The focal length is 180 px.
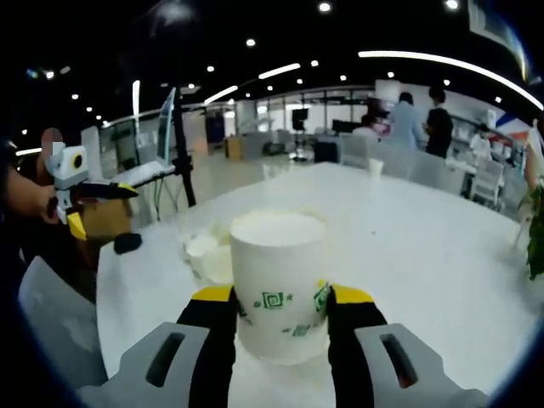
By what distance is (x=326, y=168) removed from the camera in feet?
3.159

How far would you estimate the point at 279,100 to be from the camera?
5504 mm

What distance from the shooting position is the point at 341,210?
19.83 inches

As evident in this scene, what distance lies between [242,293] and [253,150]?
575.9cm

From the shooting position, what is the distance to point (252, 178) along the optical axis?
388.2 cm

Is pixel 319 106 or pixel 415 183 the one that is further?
pixel 319 106

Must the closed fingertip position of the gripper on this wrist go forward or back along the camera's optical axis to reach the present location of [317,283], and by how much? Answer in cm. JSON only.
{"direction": "back", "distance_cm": 4.2}

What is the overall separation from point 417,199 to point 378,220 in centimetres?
30.6

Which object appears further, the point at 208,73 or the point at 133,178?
the point at 208,73

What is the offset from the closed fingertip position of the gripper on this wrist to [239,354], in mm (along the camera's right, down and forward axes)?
(-61, 127, 36)

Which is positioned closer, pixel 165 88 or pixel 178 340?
pixel 178 340

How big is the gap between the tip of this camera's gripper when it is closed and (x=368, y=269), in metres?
0.228

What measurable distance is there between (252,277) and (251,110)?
6.548 meters

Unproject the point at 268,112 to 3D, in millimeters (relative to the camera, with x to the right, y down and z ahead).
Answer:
(-407, -3283, 5656)

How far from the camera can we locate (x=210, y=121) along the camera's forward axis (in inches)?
217.56

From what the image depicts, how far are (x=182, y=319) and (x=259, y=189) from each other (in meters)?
0.628

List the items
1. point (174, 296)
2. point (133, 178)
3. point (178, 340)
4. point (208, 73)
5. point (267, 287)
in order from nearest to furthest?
point (178, 340)
point (267, 287)
point (174, 296)
point (133, 178)
point (208, 73)

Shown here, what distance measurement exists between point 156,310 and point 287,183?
64.0 cm

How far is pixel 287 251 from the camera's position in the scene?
76 millimetres

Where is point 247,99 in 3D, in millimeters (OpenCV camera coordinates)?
(-1127, -3765, 5466)

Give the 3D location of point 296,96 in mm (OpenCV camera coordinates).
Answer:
(561, -3819, 5377)

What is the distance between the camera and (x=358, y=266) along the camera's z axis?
0.985ft

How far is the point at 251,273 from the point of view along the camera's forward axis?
82 mm

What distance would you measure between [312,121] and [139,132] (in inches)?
242.49

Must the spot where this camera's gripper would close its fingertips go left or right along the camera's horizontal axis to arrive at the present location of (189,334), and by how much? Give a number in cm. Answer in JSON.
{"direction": "left", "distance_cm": 4.8}

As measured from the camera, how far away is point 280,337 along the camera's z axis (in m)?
0.084

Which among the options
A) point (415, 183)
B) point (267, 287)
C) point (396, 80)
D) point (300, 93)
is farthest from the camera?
point (300, 93)
